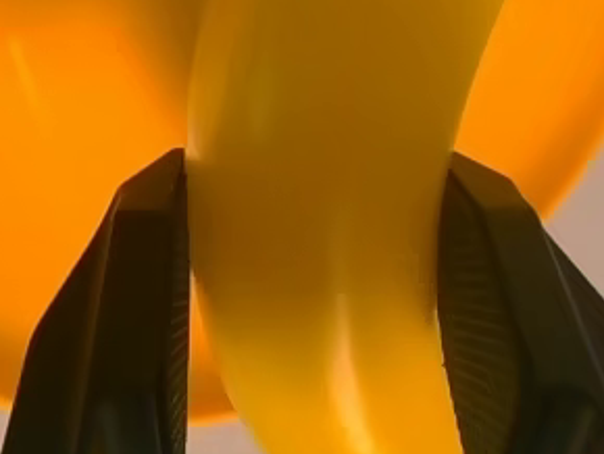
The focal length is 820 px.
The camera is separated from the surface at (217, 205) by 10.7 centimetres.
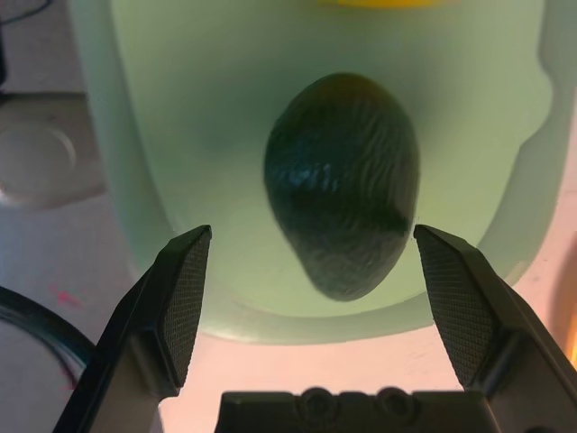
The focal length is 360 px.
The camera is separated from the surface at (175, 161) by 15.9 centimetres.
